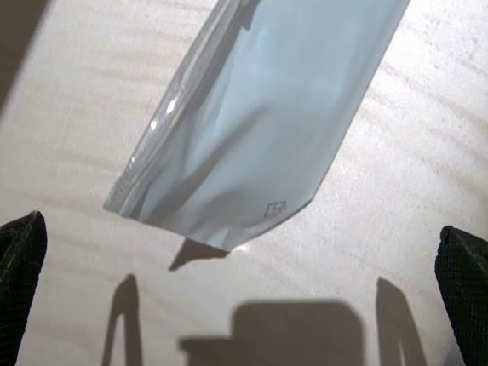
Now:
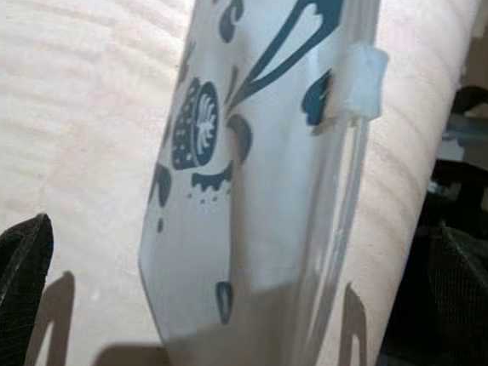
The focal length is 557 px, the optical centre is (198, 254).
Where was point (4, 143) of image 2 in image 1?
[144, 123]
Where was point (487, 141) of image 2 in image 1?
out of view
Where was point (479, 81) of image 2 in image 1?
out of view
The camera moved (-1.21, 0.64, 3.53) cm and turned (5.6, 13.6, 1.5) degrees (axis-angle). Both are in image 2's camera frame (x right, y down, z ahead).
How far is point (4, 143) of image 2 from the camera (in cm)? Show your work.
In image 1: (144, 123)
Lens distortion: small
With the camera's turn undone = (144, 123) rotated by (-5.6, -13.6, -1.5) degrees = (4, 177)
Parallax in y = 177 - 143 = 34 px
Pixels from centre = 177 - 254 = -77 px
Depth = (focal length * move down - pixels from centre * move ahead) / parallax = (557 * 0.64 - (-77) * 3.53) / 34 = (356.48 - (-271.81)) / 34 = 628.29 / 34 = 18.5 cm
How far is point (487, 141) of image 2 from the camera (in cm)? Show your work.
In image 1: out of view, so can't triangulate
Depth by eye ~ 73.9 cm
